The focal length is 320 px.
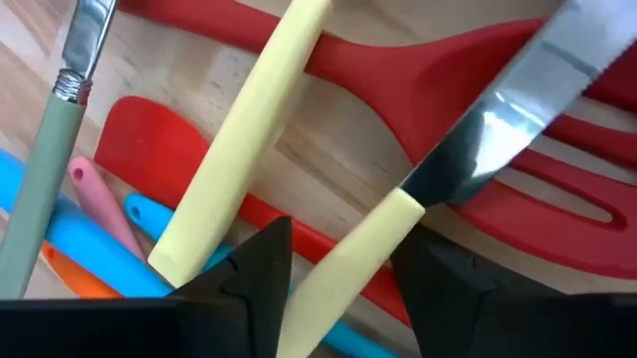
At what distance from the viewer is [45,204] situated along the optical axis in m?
0.127

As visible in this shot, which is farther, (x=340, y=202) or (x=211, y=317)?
(x=340, y=202)

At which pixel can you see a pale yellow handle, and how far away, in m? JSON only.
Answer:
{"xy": [342, 264], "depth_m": 0.085}

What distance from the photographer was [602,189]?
0.275 feet

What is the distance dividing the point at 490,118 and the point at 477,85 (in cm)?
1.5

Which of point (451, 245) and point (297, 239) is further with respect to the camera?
point (297, 239)

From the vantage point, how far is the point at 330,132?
113mm

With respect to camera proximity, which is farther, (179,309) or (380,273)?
(380,273)

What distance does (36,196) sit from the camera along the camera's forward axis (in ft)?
0.412

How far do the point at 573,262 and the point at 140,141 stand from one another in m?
0.156

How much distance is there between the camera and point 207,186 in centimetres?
10.4

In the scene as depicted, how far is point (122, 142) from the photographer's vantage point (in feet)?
0.463

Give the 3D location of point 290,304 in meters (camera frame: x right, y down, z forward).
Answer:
(-0.008, 0.034, 0.089)

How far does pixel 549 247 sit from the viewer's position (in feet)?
0.273

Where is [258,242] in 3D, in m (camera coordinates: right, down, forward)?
(-0.015, 0.016, 0.081)

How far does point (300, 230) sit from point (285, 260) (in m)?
0.028

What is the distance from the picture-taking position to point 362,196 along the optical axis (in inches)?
4.39
